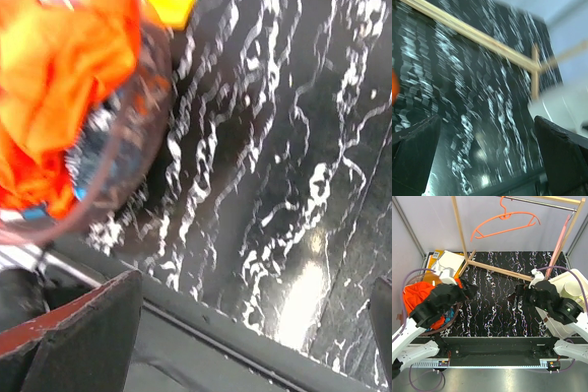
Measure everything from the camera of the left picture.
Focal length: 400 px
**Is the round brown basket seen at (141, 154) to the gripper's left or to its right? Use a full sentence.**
Compared with the jaws, the round brown basket seen at (141, 154) is off to the left.

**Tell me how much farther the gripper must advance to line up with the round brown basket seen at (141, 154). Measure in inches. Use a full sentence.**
Along the tool axis, the round brown basket seen at (141, 154) sits beyond the tool tip by 12.5 in.

